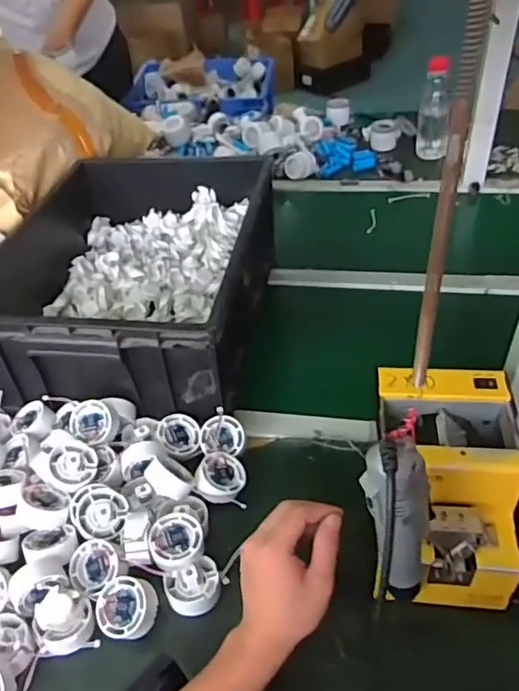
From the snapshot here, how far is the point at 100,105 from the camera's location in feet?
3.683

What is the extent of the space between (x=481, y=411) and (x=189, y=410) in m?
0.338

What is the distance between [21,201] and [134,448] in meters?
0.469

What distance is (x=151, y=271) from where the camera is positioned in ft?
3.011

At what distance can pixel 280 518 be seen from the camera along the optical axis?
1.592 ft

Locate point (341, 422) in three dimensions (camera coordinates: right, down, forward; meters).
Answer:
(0.102, 0.096, 0.727)

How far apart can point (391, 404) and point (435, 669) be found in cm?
24.2

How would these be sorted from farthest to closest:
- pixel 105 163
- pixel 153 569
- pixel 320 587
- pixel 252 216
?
pixel 105 163
pixel 252 216
pixel 153 569
pixel 320 587

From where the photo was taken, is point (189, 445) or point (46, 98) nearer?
point (189, 445)

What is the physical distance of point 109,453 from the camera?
0.674m

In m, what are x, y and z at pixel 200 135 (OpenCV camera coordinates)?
(-0.143, -0.505, 1.433)

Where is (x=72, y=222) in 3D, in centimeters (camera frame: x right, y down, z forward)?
(-32.4, -21.2, 101.5)

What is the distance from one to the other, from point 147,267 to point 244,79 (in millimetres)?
1583

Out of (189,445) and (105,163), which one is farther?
(105,163)

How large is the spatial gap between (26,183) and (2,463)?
46.9 centimetres

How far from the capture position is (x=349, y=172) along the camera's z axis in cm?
130.5

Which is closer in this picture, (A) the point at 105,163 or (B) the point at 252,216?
(B) the point at 252,216

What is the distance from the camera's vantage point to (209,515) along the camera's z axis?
63.2 cm

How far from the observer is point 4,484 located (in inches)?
24.90

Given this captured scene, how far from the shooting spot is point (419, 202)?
46.24 inches

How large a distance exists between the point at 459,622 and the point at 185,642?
0.845 feet

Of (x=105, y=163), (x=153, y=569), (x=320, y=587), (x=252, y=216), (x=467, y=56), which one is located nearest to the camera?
(x=467, y=56)

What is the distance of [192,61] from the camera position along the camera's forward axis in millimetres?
2279
